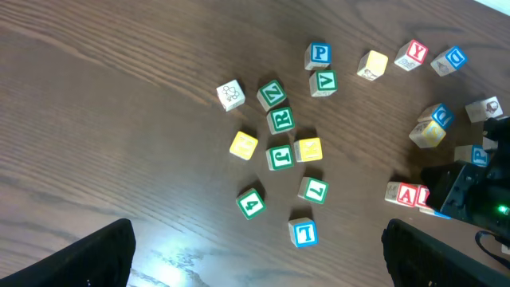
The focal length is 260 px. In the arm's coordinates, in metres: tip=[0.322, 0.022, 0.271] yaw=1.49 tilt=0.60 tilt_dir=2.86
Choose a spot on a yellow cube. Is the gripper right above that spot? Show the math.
Yellow cube: at (245, 143)
Going straight down, the gripper lands at: (228, 191)
Offset right in the picture ≈ 0.019 m
Offset up in the picture ≈ 0.067 m
Picture right, in the arm's axes = (cos(yaw), sin(yaw)) = (cos(1.49), sin(1.49)) = (0.081, 0.997)
Picture up, in the arm's axes = (-sin(yaw), cos(yaw)) = (-0.997, 0.081)
Move = offset right * picture right + offset up * picture up = 0.019 * (0.081, 0.997) + 0.067 * (-0.997, 0.081) = (-0.065, 0.024) m
Target = tip + move = (0.322, 0.022) + (-0.065, 0.024) = (0.257, 0.046) m
Distance to move = sqrt((-0.065)^2 + 0.024^2) = 0.069 m
Lined up (within 0.02 m)? 0.069 >= 0.02, so no
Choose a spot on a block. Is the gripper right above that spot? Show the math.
Block: at (370, 68)
Going straight down, the gripper lands at: (228, 191)
Offset right in the picture ≈ 0.206 m
Offset up in the picture ≈ 0.184 m
Picture right, in the arm's axes = (cos(yaw), sin(yaw)) = (cos(1.49), sin(1.49)) = (0.081, 0.997)
Picture up, in the arm's axes = (-sin(yaw), cos(yaw)) = (-0.997, 0.081)
Move = offset right * picture right + offset up * picture up = 0.206 * (0.081, 0.997) + 0.184 * (-0.997, 0.081) = (-0.167, 0.220) m
Target = tip + move = (0.322, 0.022) + (-0.167, 0.220) = (0.155, 0.242) m
Distance to move = sqrt((-0.167)^2 + 0.220^2) = 0.276 m
Lined up (within 0.02 m)? 0.276 >= 0.02, so no
